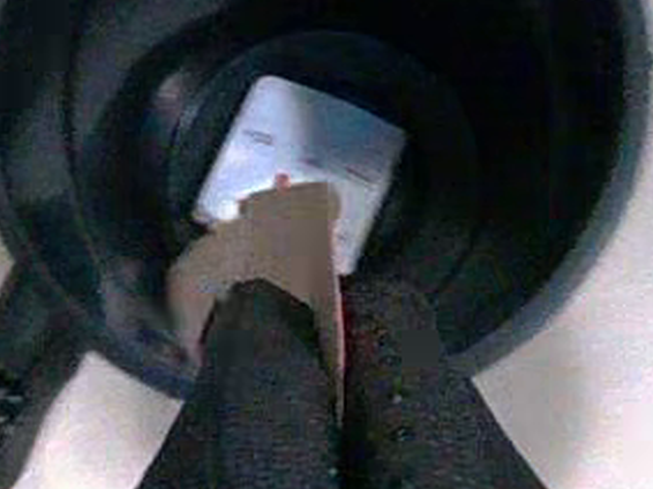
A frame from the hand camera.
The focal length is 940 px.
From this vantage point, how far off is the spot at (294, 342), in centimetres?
7.5 centimetres.
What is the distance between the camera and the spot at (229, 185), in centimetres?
56.9 centimetres.
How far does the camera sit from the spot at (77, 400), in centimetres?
58.9 centimetres.
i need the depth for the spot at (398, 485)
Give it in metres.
0.062 metres.
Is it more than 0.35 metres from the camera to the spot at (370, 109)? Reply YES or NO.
YES.
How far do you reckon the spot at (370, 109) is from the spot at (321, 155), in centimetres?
4.3 centimetres.
